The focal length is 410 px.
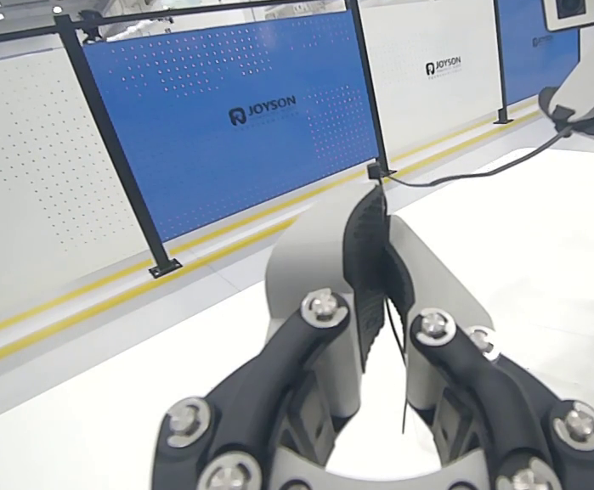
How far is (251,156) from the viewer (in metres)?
2.245

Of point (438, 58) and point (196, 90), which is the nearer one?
point (196, 90)

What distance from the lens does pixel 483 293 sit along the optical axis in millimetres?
358

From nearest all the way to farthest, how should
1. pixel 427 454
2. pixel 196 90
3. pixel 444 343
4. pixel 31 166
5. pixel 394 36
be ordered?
pixel 444 343, pixel 427 454, pixel 31 166, pixel 196 90, pixel 394 36

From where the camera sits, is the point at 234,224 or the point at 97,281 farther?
the point at 234,224

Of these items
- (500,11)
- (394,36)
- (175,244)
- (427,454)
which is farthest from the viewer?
(500,11)

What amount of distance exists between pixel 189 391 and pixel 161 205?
1.843m

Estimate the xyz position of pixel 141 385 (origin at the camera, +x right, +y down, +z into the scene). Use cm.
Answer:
(-13.5, 12.2, 38.8)

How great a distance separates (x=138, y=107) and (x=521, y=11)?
298.9 centimetres

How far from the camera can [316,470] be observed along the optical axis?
0.223 feet

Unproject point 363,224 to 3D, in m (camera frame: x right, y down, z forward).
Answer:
(0.018, -0.006, 0.112)

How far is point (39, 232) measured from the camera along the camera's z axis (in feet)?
6.275

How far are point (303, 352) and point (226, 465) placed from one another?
0.086 feet

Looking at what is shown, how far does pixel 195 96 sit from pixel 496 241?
1.882 metres

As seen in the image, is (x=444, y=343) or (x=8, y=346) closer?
(x=444, y=343)

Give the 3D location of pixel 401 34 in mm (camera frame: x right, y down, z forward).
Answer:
(669, -1391, 2511)

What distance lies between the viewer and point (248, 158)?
223.8cm

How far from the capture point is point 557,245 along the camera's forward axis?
38.7 centimetres

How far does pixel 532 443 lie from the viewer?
2.45 inches

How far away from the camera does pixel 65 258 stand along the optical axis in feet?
6.552

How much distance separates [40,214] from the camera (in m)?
1.884

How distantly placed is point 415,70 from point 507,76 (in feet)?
3.380

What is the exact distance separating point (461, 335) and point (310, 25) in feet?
8.002
